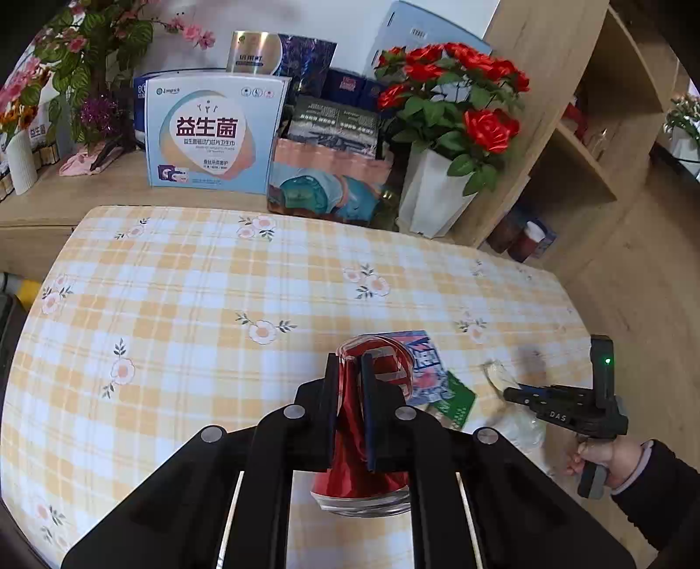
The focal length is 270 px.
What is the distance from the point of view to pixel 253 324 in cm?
28.3

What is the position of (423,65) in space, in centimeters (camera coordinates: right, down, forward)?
(11.5, -34.5, 29.3)

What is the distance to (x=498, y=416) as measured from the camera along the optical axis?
294 millimetres

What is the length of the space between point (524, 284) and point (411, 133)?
427mm

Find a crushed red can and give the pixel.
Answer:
(358, 438)

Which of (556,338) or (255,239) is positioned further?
(556,338)

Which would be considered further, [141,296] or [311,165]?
[311,165]

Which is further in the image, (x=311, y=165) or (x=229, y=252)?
(x=311, y=165)

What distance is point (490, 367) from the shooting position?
1.121ft

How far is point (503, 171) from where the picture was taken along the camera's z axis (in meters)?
0.442

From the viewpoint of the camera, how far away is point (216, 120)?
0.357m

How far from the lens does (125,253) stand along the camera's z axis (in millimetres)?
278

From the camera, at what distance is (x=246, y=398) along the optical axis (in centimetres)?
23.0

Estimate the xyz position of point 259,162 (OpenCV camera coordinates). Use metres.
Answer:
(-0.163, -0.237, 0.437)

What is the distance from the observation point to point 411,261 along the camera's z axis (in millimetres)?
444

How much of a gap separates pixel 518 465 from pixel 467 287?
1.450 feet

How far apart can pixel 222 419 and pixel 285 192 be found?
0.356 metres

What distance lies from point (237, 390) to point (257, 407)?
0.026m
